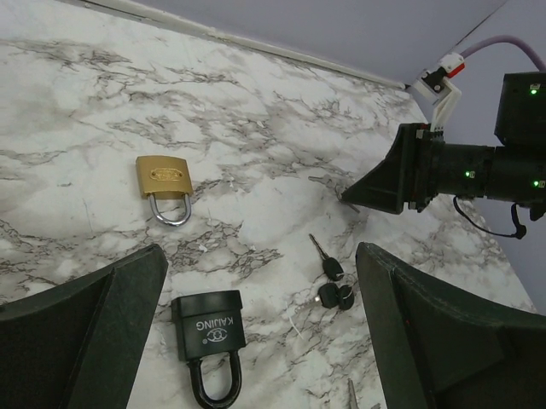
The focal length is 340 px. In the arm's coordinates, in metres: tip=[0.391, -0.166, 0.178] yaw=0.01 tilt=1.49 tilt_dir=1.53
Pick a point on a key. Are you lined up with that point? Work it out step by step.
Key: at (333, 268)
Where the gripper would land if lowered vertically: (157, 331)
Offset right in the image ≈ 0.182 m
Offset up in the image ≈ 0.092 m
Image right, in the arm's axes = (cos(yaw), sin(yaw)) = (cos(0.01), sin(0.01)) = (1.000, 0.010)
Image up, in the arm's axes = (-sin(yaw), cos(yaw)) = (-0.010, 1.000)
Move = offset right · image right + offset up · image up = 0.182 · (1.000, 0.010) + 0.092 · (-0.010, 1.000) = (0.181, 0.094) m
New position = tip + move = (0.391, -0.166) + (0.181, 0.094) = (0.572, -0.072) m
Distance to move = √(0.181² + 0.094²) = 0.204 m
Lined up (within 0.02 m)? 0.204 ≥ 0.02, so no
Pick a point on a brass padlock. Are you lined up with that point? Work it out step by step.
Brass padlock: at (164, 175)
Where the gripper would land if lowered vertically: (157, 331)
Offset right in the image ≈ -0.026 m (measured in the arm's xy plane; from this camera angle, the point appears right of the landing spot)
Offset up in the image ≈ 0.135 m
Image right, in the arm's axes = (cos(yaw), sin(yaw)) = (cos(0.01), sin(0.01)) = (1.000, 0.010)
Image up, in the arm's axes = (-sin(yaw), cos(yaw)) = (-0.010, 1.000)
Move = offset right · image right + offset up · image up = -0.026 · (1.000, 0.010) + 0.135 · (-0.010, 1.000) = (-0.027, 0.135) m
New position = tip + move = (0.391, -0.166) + (-0.027, 0.135) = (0.364, -0.031) m
Distance to move = √((-0.027)² + 0.135²) = 0.138 m
Lined up (within 0.02 m)? 0.138 ≥ 0.02, so no
